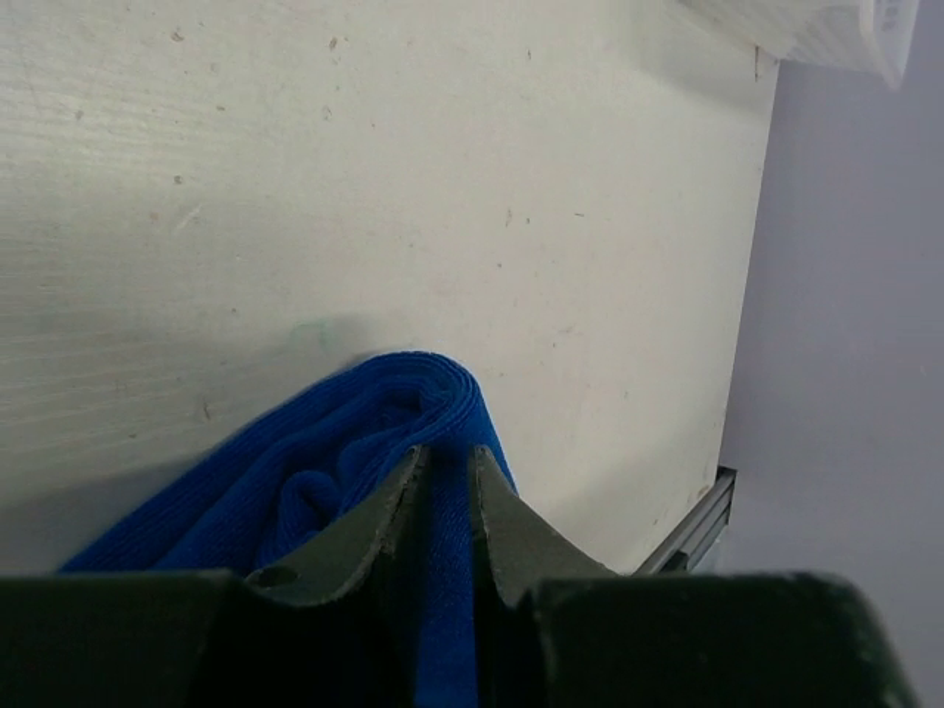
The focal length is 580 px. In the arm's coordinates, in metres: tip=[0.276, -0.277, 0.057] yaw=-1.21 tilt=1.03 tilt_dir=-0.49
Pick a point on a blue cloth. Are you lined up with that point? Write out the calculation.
Blue cloth: pixel (280, 480)
Spot straight below the gripper: (351, 420)
Offset right in the image ≈ -0.023 m
Offset up in the image ≈ -0.012 m
Image right, in the arm's axes = (cos(yaw), sin(yaw)) = (cos(-1.21), sin(-1.21)) = (0.353, -0.936)
Image up, in the arm's axes = (-sin(yaw), cos(yaw)) = (0.936, 0.353)
Move = offset right · image right + offset up · image up = -0.023 · (0.353, -0.936) + (-0.012) · (0.936, 0.353) = (-0.019, 0.017) m
Goal = tip + move = (0.276, -0.277) + (-0.019, 0.017) = (0.257, -0.260) m
Distance to move = √((-0.019)² + 0.017²) = 0.025 m
Lined up (within 0.02 m)? 0.025 ≥ 0.02, so no
